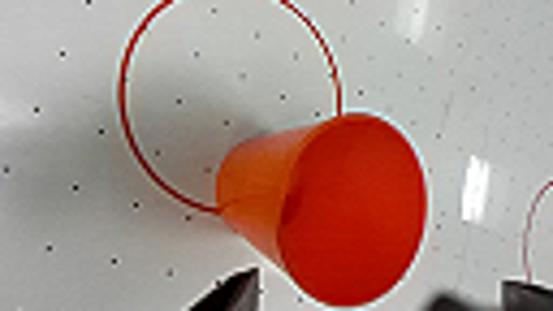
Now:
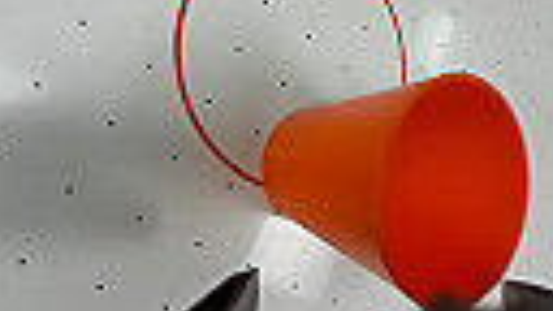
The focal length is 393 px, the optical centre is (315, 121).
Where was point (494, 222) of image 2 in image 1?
[405, 223]
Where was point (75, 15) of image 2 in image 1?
[28, 104]
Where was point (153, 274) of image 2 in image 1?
[133, 304]
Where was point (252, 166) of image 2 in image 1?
[207, 199]
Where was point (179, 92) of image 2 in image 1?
[131, 149]
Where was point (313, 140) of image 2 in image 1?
[244, 178]
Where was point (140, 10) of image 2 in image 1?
[84, 88]
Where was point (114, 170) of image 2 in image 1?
[85, 226]
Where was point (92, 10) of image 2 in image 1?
[42, 97]
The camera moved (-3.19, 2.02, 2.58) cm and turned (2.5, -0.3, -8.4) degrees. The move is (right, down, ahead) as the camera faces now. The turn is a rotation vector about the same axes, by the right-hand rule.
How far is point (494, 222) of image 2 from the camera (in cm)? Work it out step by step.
Match in image 1: (405, 223)
Lens distortion: small
With the camera's turn undone = (405, 223) rotated by (-2.5, 0.3, 8.4) degrees = (391, 254)
Shift in x = 391 − 494 = -103 px
Pixels from centre = 391 − 315 = 76 px
Depth = (focal length × move right − pixels from centre × move ahead) / shift = (393 × (-3.19) − 76 × 2.58) / (-103) = (-1253.67 − 196.08) / (-103) = -1449.75 / (-103) = 14.1 cm
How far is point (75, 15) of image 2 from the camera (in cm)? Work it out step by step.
Match in image 1: (28, 104)
Lens distortion: small
With the camera's turn undone = (28, 104) rotated by (-2.5, 0.3, 8.4) degrees = (36, 80)
Shift in y = 80 − 15 = 65 px
Pixels from centre = 80 − 121 = -41 px
Depth = (focal length × move down − pixels from centre × move ahead) / shift = (393 × 2.02 − (-41) × 2.58) / 65 = (793.86 − (-105.78)) / 65 = 899.64 / 65 = 13.8 cm
